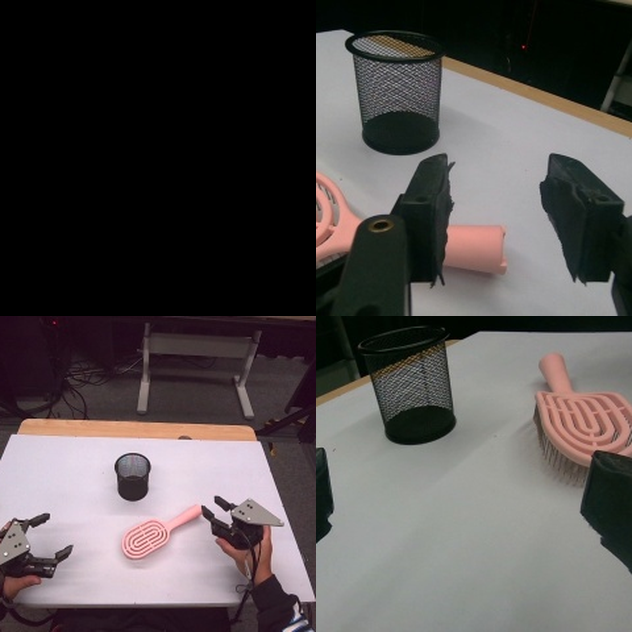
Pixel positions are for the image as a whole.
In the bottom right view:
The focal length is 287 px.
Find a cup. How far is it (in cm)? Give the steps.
Location: (413, 383)
Edges: (376, 396), (448, 375)
Apparent size = √((448 − 376)² + (396 − 375)²) = 75 px
Actual size ≈ 7.6 cm
Depth = focal length × actual size / apparent size = 287 × 7.6 / 75 = 29.1 cm
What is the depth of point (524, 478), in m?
0.24
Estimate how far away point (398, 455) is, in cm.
29.2
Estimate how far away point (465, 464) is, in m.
0.27
